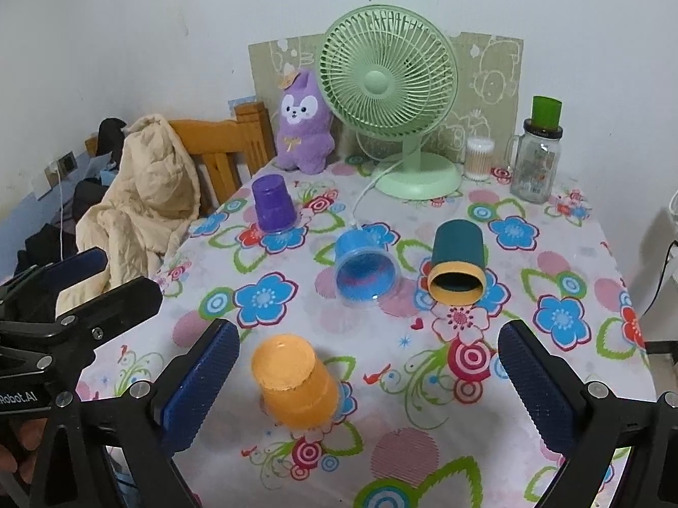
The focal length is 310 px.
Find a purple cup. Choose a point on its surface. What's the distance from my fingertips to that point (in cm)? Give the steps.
Where the fingertips would meet: pixel (370, 319), depth ≈ 12.9 cm
Purple cup: pixel (275, 209), depth ≈ 46.7 cm
Forward = object depth - fingertip depth = 46.7 - 12.9 = 33.8 cm
Right of the fingertips ≈ -14.4 cm
Down from the fingertips ≈ -7.2 cm
Straight-line distance = √(forward² + right² + down²) = √(33.8² + (-14.4)² + (-7.2)²) = 37.4 cm
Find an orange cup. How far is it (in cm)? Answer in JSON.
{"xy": [300, 393], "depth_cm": 21.0}
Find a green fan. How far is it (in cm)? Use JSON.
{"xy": [385, 71], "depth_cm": 38.6}
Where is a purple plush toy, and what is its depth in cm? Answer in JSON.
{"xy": [303, 133], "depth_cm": 60.9}
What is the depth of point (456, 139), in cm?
63.3
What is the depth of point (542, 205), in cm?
50.7
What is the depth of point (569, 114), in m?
0.52
